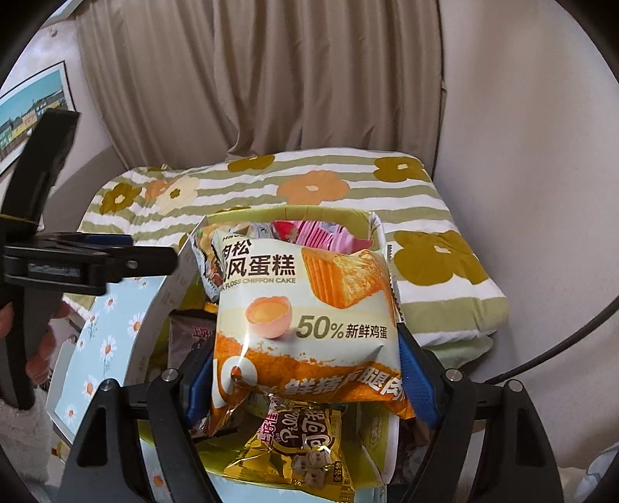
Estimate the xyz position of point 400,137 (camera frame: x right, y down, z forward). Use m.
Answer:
(0.534, -0.727, 1.147)

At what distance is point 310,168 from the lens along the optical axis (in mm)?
1007

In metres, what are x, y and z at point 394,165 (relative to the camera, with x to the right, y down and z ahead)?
(0.396, -0.448, 0.960)

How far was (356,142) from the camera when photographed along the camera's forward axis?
4.027 ft

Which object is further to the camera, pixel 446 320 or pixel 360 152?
pixel 360 152

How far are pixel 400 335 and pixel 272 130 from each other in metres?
1.376

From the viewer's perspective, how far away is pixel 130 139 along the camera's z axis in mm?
1121

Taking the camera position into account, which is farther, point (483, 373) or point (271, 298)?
point (483, 373)

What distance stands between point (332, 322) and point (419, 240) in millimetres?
605

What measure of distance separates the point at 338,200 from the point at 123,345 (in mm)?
775

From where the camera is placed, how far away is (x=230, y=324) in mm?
83

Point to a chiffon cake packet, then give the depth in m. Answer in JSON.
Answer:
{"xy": [310, 306], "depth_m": 0.085}

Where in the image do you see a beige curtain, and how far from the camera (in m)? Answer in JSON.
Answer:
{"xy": [271, 77], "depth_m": 0.934}

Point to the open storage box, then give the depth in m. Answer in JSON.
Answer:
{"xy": [116, 310], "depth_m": 0.380}

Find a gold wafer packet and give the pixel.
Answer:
(302,449)

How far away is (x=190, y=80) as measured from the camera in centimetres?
90.3

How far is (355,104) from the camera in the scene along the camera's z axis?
1048 mm

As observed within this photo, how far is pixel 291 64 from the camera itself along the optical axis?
0.896 meters

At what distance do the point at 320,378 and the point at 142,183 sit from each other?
1577 millimetres

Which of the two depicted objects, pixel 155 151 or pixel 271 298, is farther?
pixel 155 151

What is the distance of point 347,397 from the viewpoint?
3.57 inches
